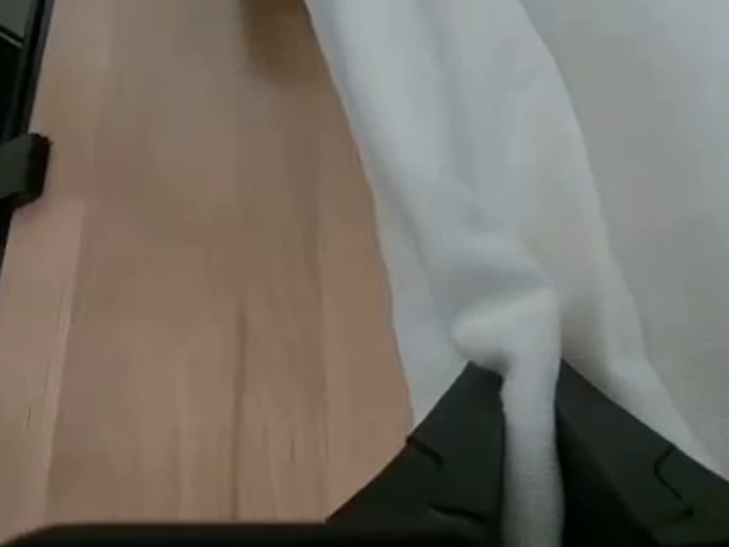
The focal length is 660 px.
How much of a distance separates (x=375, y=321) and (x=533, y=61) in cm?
6.2

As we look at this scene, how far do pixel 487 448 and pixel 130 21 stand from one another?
0.216 meters

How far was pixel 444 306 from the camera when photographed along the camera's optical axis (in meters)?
0.113

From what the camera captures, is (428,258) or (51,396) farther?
(51,396)

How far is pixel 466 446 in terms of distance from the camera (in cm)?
7.2

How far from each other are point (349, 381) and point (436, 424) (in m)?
0.057

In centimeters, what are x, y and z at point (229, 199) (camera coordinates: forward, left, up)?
(17.5, 3.3, 1.9)

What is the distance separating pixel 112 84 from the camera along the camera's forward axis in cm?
22.9

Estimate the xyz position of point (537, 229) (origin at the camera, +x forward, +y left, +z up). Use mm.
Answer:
(113, -31, 8)

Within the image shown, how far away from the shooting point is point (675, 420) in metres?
0.094

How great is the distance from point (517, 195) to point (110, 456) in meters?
0.120

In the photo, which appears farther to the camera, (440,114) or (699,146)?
(440,114)

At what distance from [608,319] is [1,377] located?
0.184m

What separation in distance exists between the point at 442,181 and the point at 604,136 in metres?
0.031

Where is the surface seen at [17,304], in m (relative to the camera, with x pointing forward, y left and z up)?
(0.220, 0.106, -0.010)

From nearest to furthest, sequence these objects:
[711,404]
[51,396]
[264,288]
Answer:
1. [711,404]
2. [264,288]
3. [51,396]

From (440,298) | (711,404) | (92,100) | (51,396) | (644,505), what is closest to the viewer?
(644,505)

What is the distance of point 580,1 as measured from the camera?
0.422ft

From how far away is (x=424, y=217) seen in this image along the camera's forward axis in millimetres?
119

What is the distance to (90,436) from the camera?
0.178 m

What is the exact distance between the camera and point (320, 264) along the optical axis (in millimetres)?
149

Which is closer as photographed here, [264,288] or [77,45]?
[264,288]

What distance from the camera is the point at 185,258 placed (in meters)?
0.178
